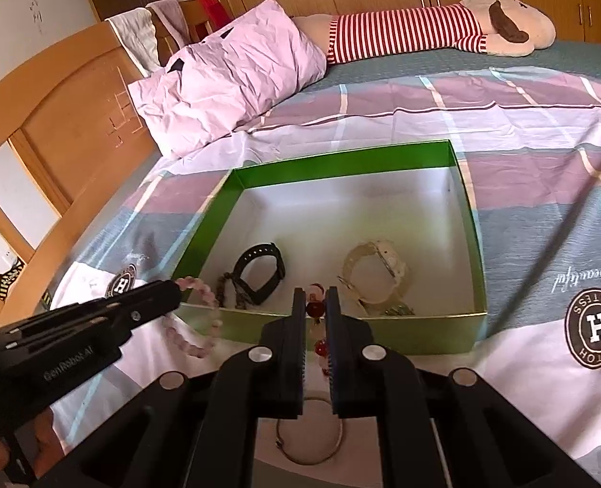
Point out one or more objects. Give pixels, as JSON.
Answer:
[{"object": "silver bangle", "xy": [310, 441]}]

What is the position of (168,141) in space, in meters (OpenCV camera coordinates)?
(-0.331, -0.247, 0.646)

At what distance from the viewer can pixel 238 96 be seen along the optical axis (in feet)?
2.097

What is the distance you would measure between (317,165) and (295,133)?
10.05 inches

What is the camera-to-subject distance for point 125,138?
0.654m

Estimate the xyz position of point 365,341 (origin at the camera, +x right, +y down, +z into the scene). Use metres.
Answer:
(0.021, 0.032, 0.091)

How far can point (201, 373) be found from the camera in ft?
0.885

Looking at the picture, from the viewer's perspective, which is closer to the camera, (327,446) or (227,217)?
(327,446)

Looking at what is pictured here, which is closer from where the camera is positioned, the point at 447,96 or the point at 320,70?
the point at 447,96

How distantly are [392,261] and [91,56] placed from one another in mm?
828

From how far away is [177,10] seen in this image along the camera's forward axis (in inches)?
27.48

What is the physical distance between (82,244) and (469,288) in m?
0.720

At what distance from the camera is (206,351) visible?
0.286 m

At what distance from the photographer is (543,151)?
0.302 metres

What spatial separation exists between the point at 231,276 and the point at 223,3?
1.233 metres

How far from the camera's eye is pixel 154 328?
32.1 cm

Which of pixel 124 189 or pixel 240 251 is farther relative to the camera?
pixel 124 189

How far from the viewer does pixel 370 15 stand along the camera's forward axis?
76.0cm
